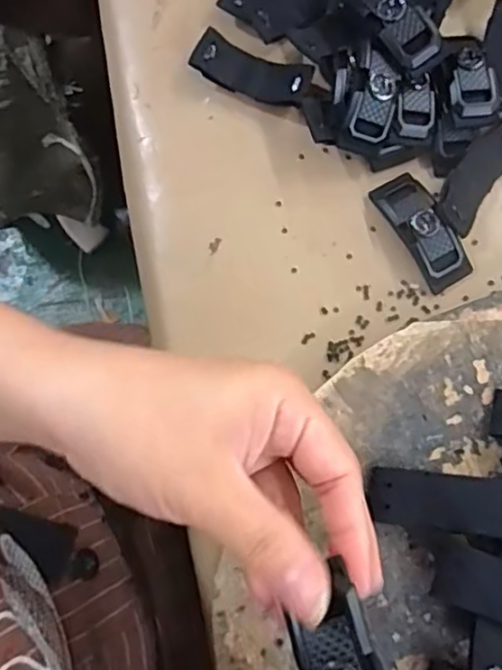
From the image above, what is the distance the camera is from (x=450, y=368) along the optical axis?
318 mm

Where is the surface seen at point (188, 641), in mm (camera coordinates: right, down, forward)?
(-34, 172, 387)

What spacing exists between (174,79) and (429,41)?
141 millimetres

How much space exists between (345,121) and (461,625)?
0.808 ft

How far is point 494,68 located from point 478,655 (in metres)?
0.28

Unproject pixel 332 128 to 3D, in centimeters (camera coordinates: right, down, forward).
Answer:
(4.3, -10.8, 33.0)

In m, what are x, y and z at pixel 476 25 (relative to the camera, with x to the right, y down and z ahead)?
(0.131, -0.179, 0.358)

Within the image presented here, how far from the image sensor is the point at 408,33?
317 mm

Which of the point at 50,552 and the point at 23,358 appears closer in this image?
the point at 23,358

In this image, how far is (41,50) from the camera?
76.2 centimetres

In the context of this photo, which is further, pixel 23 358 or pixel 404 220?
pixel 404 220

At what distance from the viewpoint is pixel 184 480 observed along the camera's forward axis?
8.31 inches

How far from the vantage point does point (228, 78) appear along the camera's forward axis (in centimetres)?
34.9

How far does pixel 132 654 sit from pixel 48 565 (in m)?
0.07

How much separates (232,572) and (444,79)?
10.61 inches

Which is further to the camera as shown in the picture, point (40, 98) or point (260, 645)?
point (40, 98)

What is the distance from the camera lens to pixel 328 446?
0.23 meters

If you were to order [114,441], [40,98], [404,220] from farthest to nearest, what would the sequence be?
[40,98], [404,220], [114,441]

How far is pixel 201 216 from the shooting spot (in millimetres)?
345

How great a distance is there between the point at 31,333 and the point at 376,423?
0.17 m

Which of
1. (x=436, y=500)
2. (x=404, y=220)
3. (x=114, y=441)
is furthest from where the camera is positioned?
(x=404, y=220)

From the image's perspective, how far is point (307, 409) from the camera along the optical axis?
9.20 inches

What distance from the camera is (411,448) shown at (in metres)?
0.31
